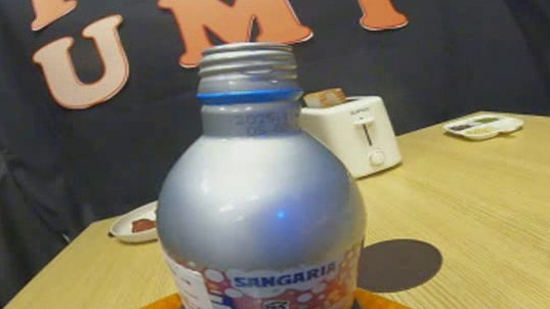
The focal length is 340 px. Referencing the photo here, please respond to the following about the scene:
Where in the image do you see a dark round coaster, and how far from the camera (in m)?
(399, 265), 0.246 m

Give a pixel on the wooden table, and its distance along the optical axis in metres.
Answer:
(520,174), 0.313 metres

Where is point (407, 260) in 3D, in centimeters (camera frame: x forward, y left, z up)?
(24.9, -11.0, -9.8)

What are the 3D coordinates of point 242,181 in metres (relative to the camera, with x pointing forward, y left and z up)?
(0.083, 0.008, -0.008)

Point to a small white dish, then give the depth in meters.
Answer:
(135,222), 0.551 meters

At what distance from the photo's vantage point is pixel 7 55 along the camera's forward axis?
63.4 centimetres

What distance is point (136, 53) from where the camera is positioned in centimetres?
67.6

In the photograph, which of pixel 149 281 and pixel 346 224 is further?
pixel 149 281

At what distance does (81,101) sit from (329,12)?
2.007 feet

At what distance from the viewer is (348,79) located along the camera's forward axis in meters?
0.71

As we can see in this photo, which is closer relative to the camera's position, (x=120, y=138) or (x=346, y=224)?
(x=346, y=224)

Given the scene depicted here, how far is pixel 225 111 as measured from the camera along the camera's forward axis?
0.289 ft

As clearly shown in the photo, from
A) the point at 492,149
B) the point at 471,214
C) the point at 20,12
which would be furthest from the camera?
the point at 20,12

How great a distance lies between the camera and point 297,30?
0.68m

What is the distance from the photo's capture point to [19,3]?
600 mm

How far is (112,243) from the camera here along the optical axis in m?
0.52

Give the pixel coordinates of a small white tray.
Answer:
(484, 125)

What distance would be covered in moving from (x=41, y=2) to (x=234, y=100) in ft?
2.93

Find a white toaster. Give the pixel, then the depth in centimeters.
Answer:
(354,134), 49.1 centimeters

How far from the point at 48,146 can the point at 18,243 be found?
30.7 cm

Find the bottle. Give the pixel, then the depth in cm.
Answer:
(263, 222), 7.9 cm

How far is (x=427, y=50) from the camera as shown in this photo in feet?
2.27

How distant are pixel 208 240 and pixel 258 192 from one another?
1.9cm
